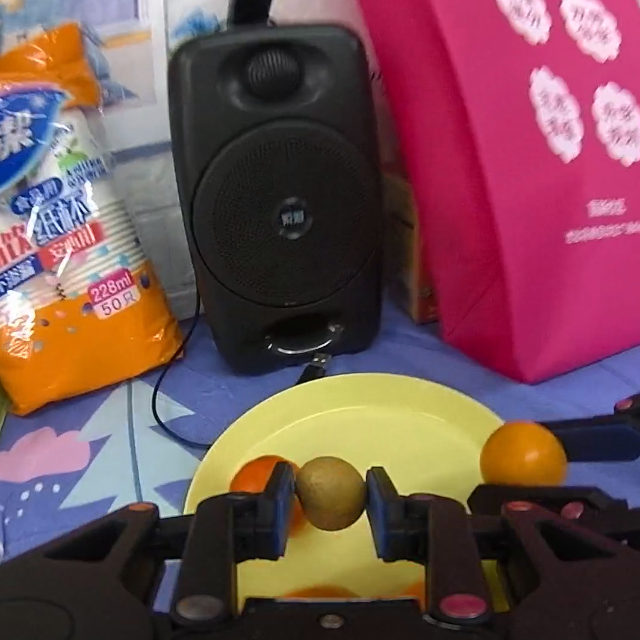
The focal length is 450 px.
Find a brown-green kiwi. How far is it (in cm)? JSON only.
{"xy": [330, 492], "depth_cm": 13.6}
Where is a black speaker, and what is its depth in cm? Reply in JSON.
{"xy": [277, 193], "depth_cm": 24.9}
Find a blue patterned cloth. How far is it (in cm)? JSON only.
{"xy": [73, 452], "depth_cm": 26.0}
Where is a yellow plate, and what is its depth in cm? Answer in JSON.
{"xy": [374, 416], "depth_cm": 27.5}
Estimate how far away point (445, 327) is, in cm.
31.4
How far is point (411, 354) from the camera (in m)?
0.324
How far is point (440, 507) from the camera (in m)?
0.102
